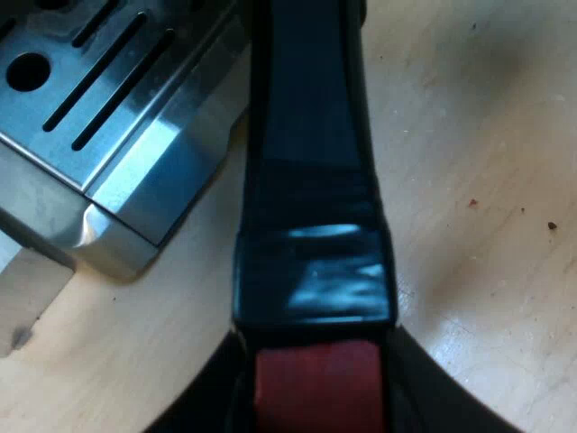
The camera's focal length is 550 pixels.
**distance from camera to pixel [230, 101]?**
Roughly 0.251 metres from the viewpoint.

**distance from camera to pixel [273, 36]?**
Roughly 0.100 metres from the viewpoint.

**distance from camera to pixel [363, 136]?**
Roughly 0.095 metres from the viewpoint.

**distance from camera to pixel [448, 129]?**
Roughly 0.284 metres from the viewpoint.

**distance from camera to pixel [406, 23]?**
Roughly 0.302 metres from the viewpoint.

**distance from camera to pixel [67, 175]?**
Roughly 0.220 metres from the viewpoint.

**Tell me the distance from the camera to pixel [92, 285].**
0.266 metres from the camera.

**Find the distance between pixel [67, 175] and pixel [92, 285].**
About 0.067 metres apart.

